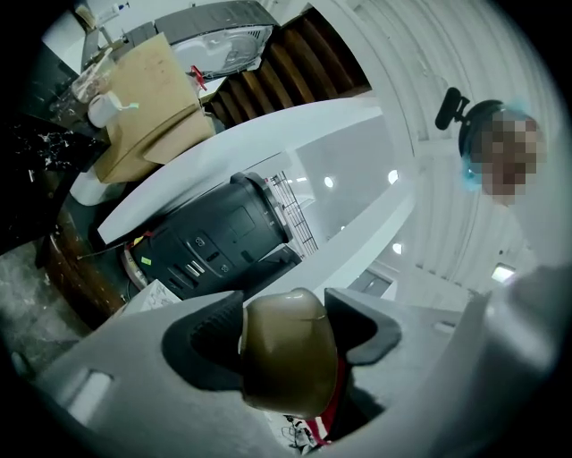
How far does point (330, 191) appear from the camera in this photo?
5386 mm

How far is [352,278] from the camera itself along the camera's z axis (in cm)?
76.6

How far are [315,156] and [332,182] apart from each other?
124.9cm

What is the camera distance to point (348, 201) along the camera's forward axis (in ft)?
16.610

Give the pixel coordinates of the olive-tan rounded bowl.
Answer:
(288, 359)

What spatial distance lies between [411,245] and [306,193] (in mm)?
4754

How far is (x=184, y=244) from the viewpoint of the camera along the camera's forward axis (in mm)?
625

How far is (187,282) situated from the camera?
68.3 centimetres

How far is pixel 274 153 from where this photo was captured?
1687 millimetres

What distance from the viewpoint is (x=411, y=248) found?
147.5 centimetres

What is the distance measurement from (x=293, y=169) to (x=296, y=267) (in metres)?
5.280

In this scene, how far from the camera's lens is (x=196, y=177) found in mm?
657

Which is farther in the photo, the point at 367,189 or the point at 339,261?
the point at 367,189

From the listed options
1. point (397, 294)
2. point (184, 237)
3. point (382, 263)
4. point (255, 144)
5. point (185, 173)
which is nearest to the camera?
point (185, 173)

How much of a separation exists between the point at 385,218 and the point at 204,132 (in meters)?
1.146

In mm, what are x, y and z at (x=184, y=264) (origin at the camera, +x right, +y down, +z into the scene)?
(-574, 209, 649)

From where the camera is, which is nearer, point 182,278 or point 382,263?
point 182,278

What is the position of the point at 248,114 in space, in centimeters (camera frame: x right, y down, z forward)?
(-51.8, -159.1, 153.4)
